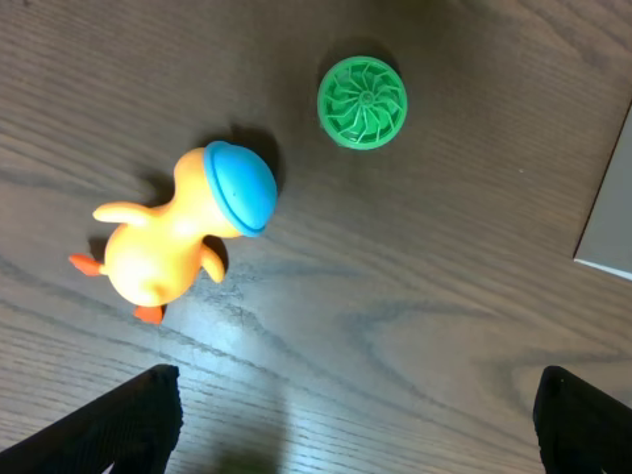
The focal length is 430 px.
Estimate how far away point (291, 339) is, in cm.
27.8
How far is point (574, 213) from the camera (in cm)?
29.6
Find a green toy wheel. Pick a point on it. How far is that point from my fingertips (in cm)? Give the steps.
Where the fingertips would meet: pixel (347, 389), depth ≈ 9.5 cm
Green toy wheel: pixel (362, 98), depth ≈ 23.8 cm
Forward = object depth − fingertip depth = 23.8 − 9.5 = 14.3 cm
Right of the fingertips ≈ 0.7 cm
Down from the fingertips ≈ -11.2 cm
Distance = √(forward² + right² + down²) = √(14.3² + 0.7² + (-11.2)²) = 18.2 cm
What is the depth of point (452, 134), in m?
0.276
